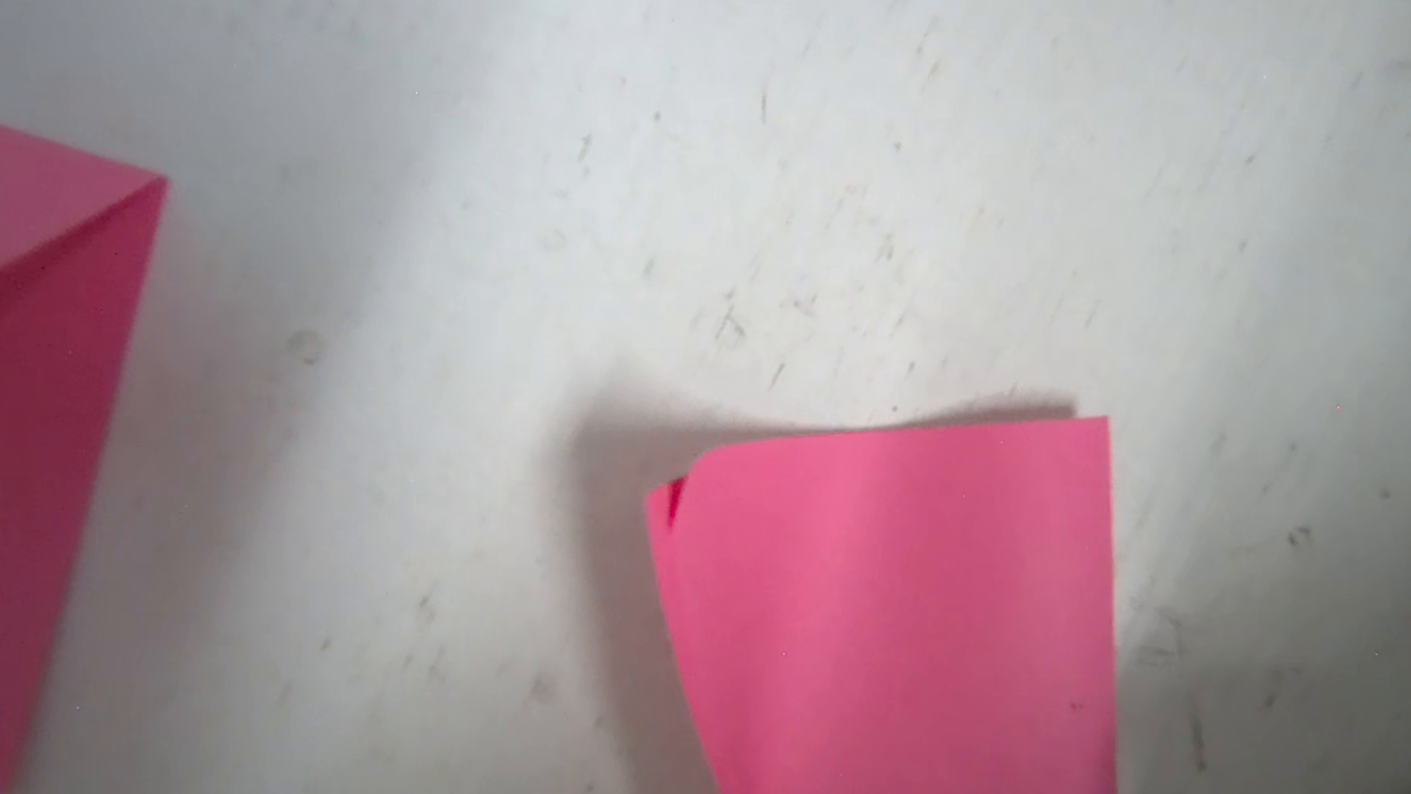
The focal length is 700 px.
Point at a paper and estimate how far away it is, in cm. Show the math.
Pixel: (900, 689)
Endpoints: (716, 781), (1116, 770)
Size in the image = √((1116 - 716)² + (781 - 770)²) = 400 px
True size ≈ 5.4 cm
Depth = focal length × true size / size in the image = 700 × 5.4 / 400 = 9.5 cm
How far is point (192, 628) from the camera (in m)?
0.080
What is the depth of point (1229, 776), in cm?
9.9
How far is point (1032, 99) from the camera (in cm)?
8.9
